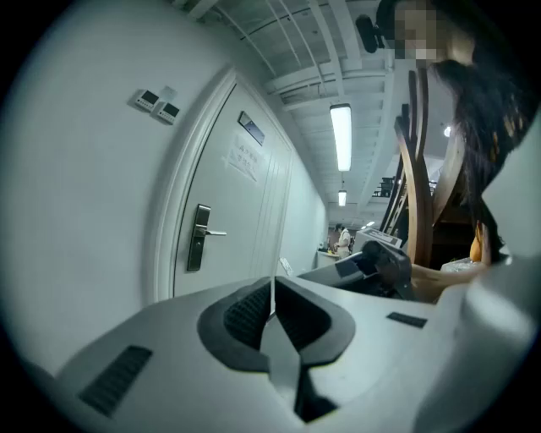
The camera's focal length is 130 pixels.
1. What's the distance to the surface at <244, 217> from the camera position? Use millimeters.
842 millimeters
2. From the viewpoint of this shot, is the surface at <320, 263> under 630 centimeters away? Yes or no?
yes
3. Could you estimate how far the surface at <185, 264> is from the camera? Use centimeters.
50.9 centimeters
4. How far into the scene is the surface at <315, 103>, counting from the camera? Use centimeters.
94.5 centimeters
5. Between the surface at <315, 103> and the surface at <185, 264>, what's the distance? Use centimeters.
159.3 centimeters
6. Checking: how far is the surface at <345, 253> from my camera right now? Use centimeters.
312.5 centimeters
